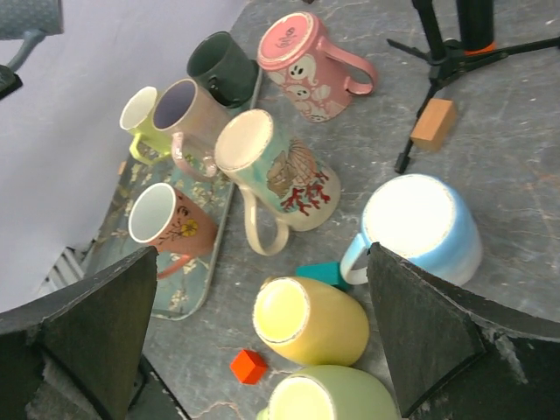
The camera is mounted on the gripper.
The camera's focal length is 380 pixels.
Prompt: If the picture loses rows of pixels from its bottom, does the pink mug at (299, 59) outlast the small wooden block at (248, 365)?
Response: yes

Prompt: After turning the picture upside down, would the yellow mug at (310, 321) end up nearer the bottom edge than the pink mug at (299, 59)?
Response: no

